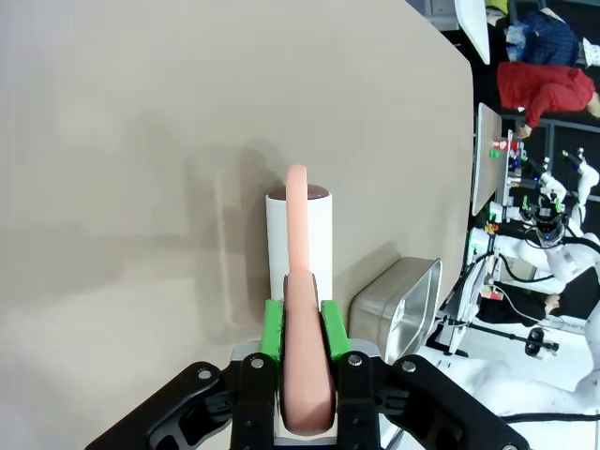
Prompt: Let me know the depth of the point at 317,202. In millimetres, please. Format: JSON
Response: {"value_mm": 195}

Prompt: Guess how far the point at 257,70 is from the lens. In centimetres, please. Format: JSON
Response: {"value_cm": 20.5}

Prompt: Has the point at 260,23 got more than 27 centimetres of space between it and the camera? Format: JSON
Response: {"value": false}

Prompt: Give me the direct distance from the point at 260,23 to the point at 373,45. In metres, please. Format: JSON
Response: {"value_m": 0.169}

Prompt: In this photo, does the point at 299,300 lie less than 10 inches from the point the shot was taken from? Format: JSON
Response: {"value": true}

